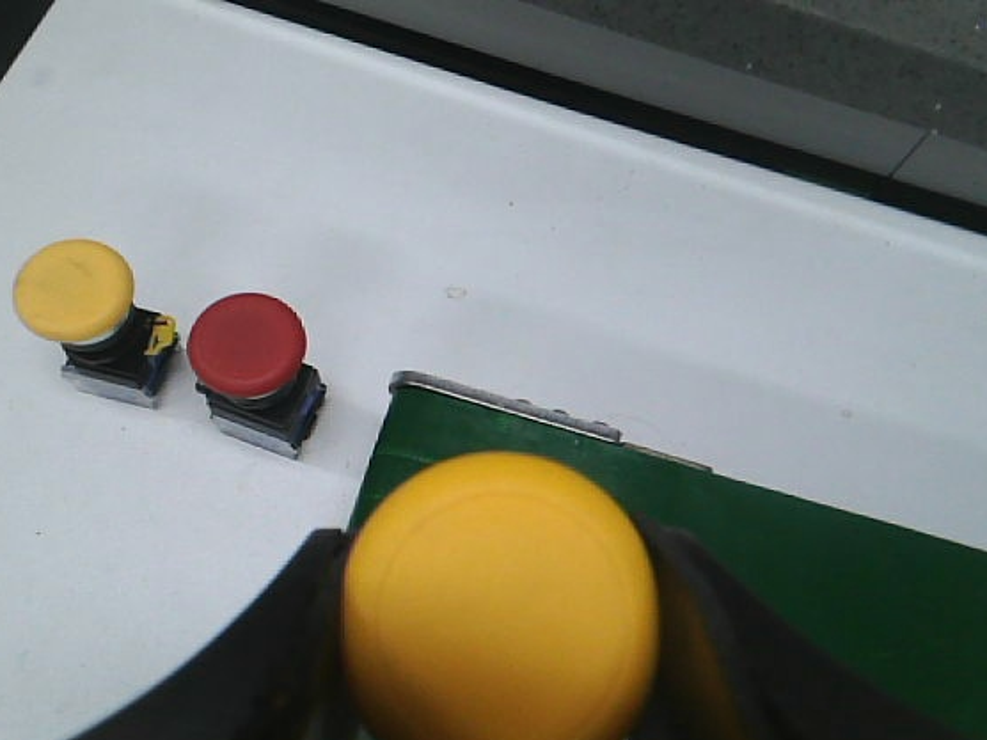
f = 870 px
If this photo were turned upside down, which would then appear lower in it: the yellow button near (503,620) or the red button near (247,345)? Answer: The red button.
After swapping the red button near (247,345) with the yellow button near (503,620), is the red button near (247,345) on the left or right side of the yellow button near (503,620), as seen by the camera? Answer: Right.
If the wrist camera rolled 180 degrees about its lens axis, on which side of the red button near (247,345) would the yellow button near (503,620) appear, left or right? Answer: Left.
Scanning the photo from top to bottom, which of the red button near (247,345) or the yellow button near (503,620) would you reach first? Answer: The red button.
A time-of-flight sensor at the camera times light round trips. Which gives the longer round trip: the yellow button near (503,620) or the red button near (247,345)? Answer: The red button.
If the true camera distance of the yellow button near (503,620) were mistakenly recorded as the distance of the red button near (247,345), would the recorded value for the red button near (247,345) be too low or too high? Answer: Too low.
